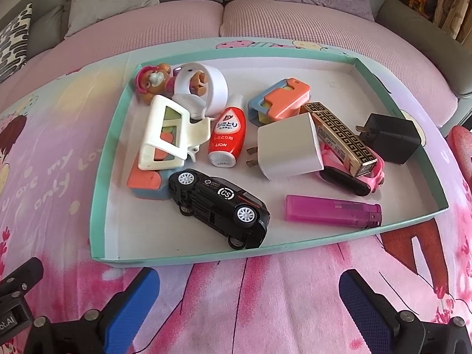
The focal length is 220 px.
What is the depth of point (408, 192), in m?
0.170
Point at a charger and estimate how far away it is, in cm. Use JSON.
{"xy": [287, 149], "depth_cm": 14.0}
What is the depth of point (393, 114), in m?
0.190
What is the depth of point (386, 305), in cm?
6.9
